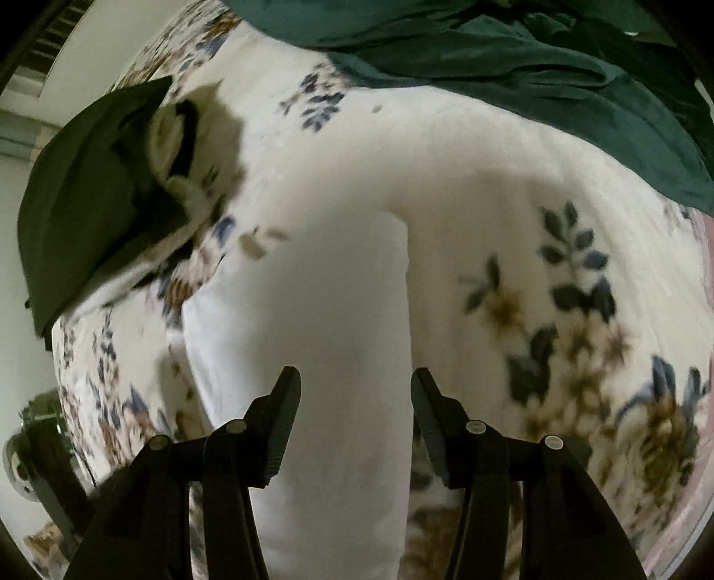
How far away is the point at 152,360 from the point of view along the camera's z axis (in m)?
0.272

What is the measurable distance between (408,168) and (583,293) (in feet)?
0.497

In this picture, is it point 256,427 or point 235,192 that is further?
point 235,192

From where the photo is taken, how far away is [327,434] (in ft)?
0.626

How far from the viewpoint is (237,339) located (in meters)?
0.219

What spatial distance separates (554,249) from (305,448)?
0.778 feet

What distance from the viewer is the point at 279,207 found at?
0.205 m

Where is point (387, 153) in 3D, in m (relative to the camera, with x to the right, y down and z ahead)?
(0.026, -0.109, 0.176)

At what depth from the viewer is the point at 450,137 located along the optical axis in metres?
0.160

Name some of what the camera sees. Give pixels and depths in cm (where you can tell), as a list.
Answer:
- folded dark garment (89, 192)
- floral bedspread (558, 286): 14.4 cm
- floor (27, 357)
- white garment (330, 321): 19.1 cm
- dark green cloth (536, 58)

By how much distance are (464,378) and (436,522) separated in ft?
0.425

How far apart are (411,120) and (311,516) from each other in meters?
0.347

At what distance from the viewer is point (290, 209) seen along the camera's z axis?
202 mm

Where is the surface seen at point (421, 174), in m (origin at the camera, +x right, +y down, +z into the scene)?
(0.048, -0.090, 0.170)

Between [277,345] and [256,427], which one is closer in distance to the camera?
[256,427]

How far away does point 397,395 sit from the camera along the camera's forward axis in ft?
0.572

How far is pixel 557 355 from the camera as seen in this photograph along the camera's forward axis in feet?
0.472
